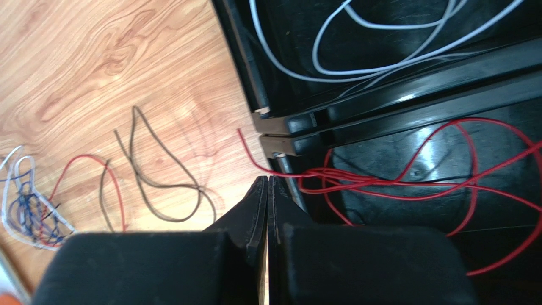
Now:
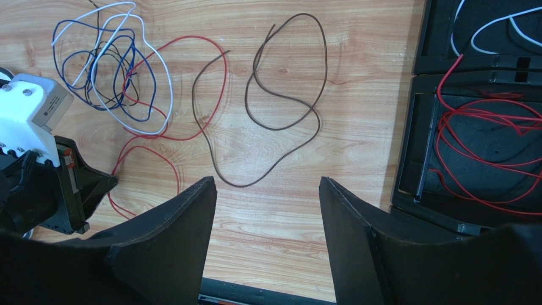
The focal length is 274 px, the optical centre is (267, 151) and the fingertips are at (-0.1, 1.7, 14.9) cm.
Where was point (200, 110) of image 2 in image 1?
[118, 221]
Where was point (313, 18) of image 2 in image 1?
[155, 97]
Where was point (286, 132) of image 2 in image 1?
[193, 219]
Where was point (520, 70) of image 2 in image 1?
[323, 130]
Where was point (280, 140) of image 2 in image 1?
[193, 227]
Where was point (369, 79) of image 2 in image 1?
[237, 138]
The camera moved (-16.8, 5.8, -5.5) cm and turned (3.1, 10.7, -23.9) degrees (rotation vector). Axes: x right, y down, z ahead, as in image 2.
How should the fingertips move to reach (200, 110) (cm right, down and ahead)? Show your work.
Match in image 1: (118, 221)
Lens distortion: small
With the camera's turn undone = (118, 221) rotated by (-3.1, -10.7, 23.9) degrees = (20, 159)
Disparity in x = 20 - 200 = -180 px
Pixels from centre = 20 - 267 = -247 px
Depth = (focal length * move right - pixels from centre * move ahead) / disparity = (274 * (-16.8) - (-247) * (-5.5)) / (-180) = (-4603.2 - 1358.5) / (-180) = -5961.7 / (-180) = 33.1 cm
Right of the camera = (x - centre x) * depth / focal length = (200 - 267) * 33.1 / 274 = -8.1 cm
Down from the camera = (y - centre y) * depth / focal length = (110 - 151) * 33.1 / 274 = -5.0 cm
From the fingertips = (right, down, depth) - fingertips = (-8.1, -5.0, 33.1) - (-0.1, 1.7, 14.9) = (-8.0, -6.7, 18.2) cm
Between the fingers? no
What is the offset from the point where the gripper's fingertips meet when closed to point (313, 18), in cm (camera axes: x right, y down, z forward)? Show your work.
Match in image 1: (155, 97)
Lens distortion: small
With the camera's turn undone = (155, 97) rotated by (-3.1, -10.7, 23.9) degrees = (126, 53)
Disparity in x = 126 - 313 = -187 px
Pixels from centre = 126 - 267 = -141 px
Depth = (focal length * move right - pixels from centre * move ahead) / disparity = (274 * (-16.8) - (-141) * (-5.5)) / (-187) = (-4603.2 - 775.5) / (-187) = -5378.7 / (-187) = 28.8 cm
Right of the camera = (x - centre x) * depth / focal length = (313 - 267) * 28.8 / 274 = 4.8 cm
Down from the camera = (y - centre y) * depth / focal length = (18 - 151) * 28.8 / 274 = -14.0 cm
From the fingertips = (right, down, depth) - fingertips = (4.8, -14.0, 28.8) - (-0.1, 1.7, 14.9) = (4.9, -15.7, 13.9) cm
Between the fingers? no
